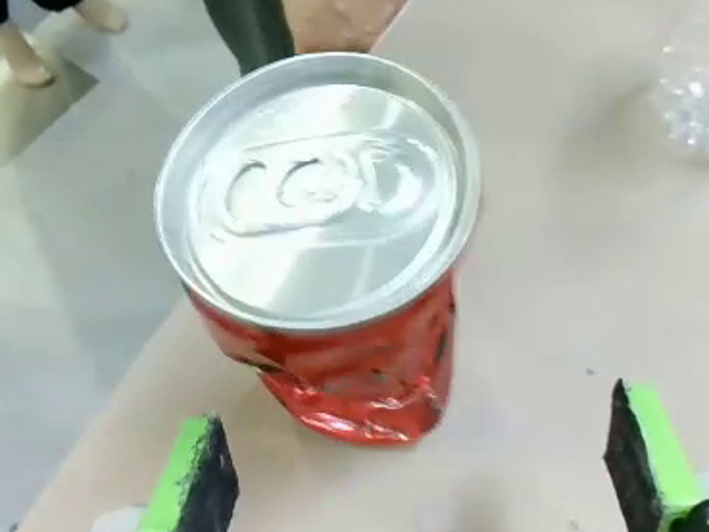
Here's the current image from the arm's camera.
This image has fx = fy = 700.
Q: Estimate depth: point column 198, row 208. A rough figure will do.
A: 11 centimeters
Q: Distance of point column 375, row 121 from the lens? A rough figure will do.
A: 11 centimeters
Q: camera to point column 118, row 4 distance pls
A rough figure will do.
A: 144 centimeters
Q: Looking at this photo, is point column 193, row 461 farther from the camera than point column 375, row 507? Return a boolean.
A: False
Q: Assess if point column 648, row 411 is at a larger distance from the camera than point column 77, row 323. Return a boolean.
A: False
